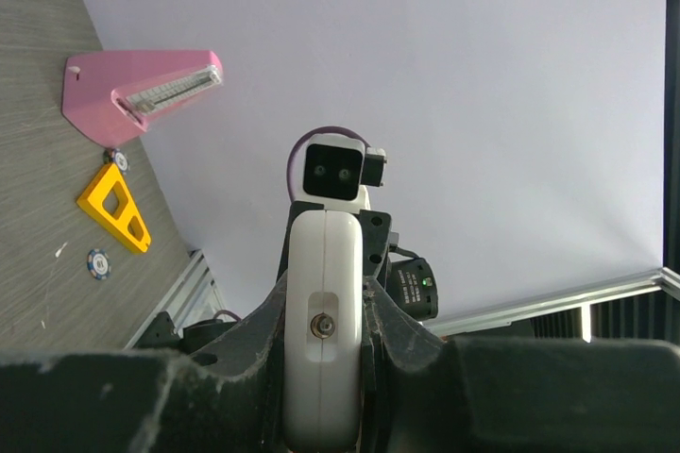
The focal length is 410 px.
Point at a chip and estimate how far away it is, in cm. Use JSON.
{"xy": [98, 263], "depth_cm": 52.2}
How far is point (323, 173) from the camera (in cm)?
30.0
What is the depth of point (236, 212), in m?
0.80
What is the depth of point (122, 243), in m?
0.58
